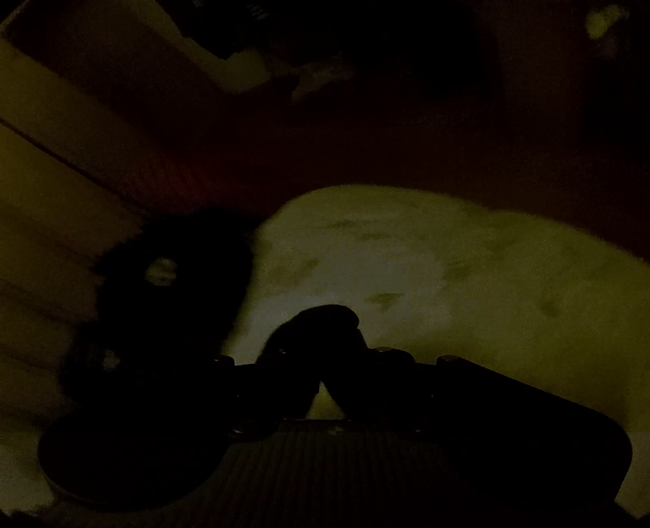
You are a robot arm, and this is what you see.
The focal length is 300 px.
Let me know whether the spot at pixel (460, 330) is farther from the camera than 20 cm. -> Yes
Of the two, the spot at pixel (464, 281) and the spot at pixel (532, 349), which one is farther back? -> The spot at pixel (464, 281)
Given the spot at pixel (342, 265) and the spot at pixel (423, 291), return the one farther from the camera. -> The spot at pixel (342, 265)
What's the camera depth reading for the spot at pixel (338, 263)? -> 34.7 cm
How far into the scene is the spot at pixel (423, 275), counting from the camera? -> 30.0 cm
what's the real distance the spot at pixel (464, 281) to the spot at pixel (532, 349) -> 9.5 cm
